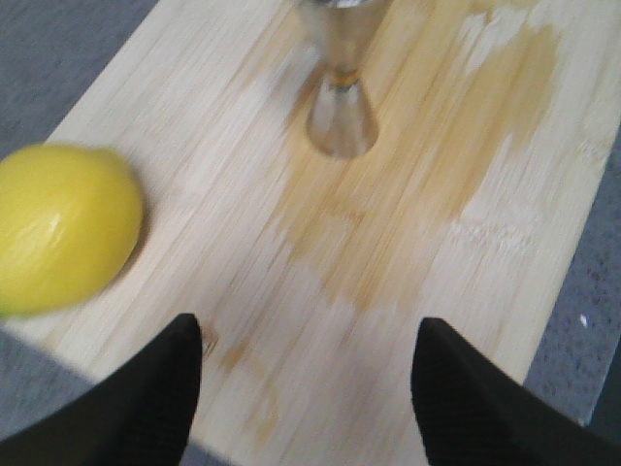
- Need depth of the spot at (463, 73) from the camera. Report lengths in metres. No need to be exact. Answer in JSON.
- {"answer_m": 0.28}
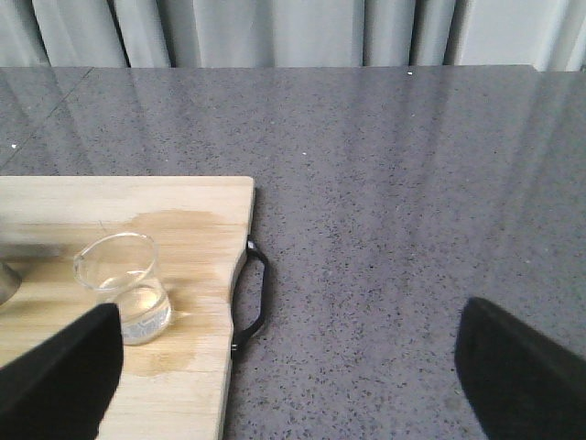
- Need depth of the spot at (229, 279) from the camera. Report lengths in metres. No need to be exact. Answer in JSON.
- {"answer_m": 0.34}
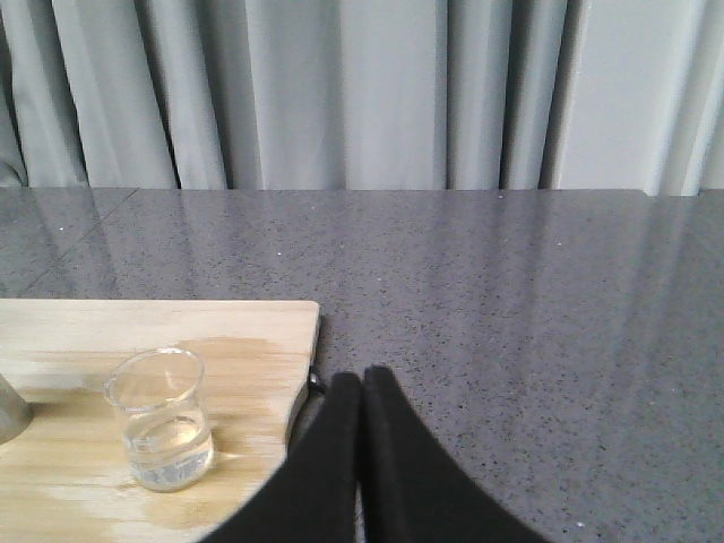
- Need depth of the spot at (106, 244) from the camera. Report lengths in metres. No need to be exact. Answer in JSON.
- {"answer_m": 0.60}
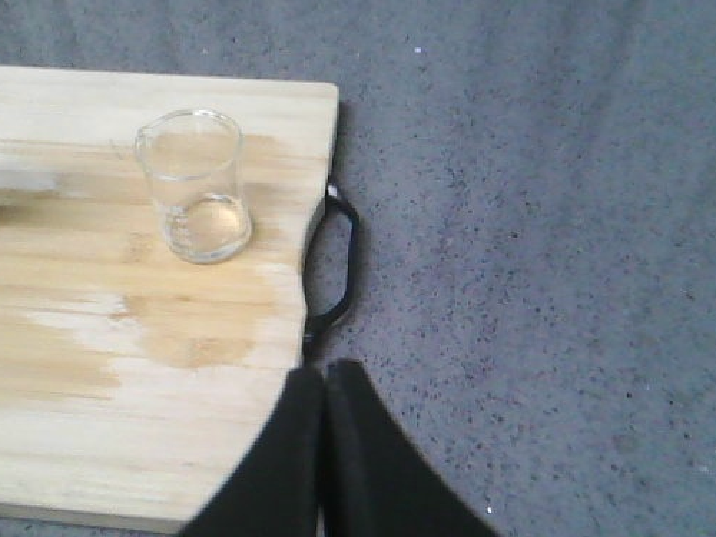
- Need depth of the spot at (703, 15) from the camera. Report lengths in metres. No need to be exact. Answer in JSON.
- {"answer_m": 0.53}
